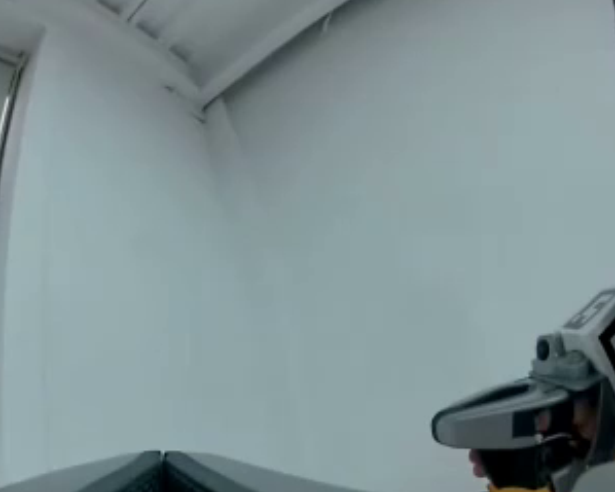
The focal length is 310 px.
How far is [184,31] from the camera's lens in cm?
150.0

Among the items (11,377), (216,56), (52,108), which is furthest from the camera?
(216,56)

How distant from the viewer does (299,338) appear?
126.3cm

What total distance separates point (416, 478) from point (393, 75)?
1.570m

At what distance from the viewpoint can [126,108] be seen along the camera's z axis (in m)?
1.139

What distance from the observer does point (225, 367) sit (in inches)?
40.63

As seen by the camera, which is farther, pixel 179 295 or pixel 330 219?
pixel 330 219

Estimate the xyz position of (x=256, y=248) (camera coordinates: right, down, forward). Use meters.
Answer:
(-0.225, 0.007, 1.427)

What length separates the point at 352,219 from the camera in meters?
1.340

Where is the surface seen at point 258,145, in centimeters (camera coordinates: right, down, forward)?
(-22.8, -52.1, 162.0)

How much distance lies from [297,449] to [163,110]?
1662mm

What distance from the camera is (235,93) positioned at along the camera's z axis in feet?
5.888

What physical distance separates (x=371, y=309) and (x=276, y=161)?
2.659 feet

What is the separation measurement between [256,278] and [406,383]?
2.391 ft

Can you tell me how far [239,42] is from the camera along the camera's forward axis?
65.81 inches

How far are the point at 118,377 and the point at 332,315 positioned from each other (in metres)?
0.837

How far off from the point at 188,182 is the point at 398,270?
0.920m

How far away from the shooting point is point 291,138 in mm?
1558

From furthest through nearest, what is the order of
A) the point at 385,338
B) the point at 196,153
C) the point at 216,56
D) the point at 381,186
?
1. the point at 216,56
2. the point at 196,153
3. the point at 381,186
4. the point at 385,338

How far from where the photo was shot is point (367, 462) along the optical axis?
1033mm

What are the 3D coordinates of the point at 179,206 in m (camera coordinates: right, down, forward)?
(-0.489, -0.169, 1.179)

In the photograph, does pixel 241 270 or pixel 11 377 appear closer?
pixel 11 377

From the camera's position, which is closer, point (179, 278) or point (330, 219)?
point (179, 278)
